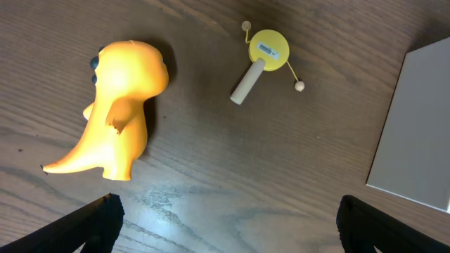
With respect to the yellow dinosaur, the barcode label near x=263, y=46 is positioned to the right in the frame.
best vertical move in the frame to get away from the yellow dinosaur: down
